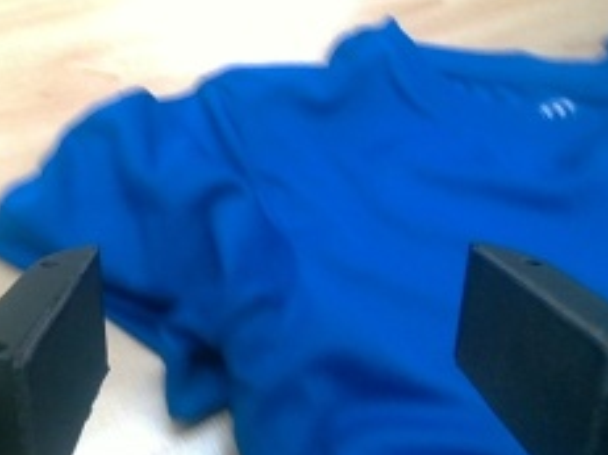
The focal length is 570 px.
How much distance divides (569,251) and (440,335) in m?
0.066

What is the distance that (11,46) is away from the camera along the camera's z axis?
0.234m

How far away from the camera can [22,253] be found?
178mm

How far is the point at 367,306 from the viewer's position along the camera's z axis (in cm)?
19.1

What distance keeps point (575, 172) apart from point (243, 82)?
0.451 feet

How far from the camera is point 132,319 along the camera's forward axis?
17.3 cm

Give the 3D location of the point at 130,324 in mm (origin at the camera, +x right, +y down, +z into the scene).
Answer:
(-54, 30, 171)

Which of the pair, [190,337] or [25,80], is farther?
[25,80]

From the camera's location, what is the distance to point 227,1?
276 mm

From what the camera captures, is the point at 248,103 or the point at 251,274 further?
the point at 248,103

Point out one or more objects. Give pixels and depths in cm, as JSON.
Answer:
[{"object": "collar", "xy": [561, 106], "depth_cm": 26.5}]

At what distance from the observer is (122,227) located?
0.189m

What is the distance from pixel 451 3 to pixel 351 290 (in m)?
0.182

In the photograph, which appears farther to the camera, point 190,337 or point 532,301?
point 190,337

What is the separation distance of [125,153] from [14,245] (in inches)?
2.06

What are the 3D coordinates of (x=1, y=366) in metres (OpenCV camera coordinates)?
(-0.035, 0.016, 0.061)

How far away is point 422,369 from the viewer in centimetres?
18.2

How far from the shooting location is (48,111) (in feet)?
0.712
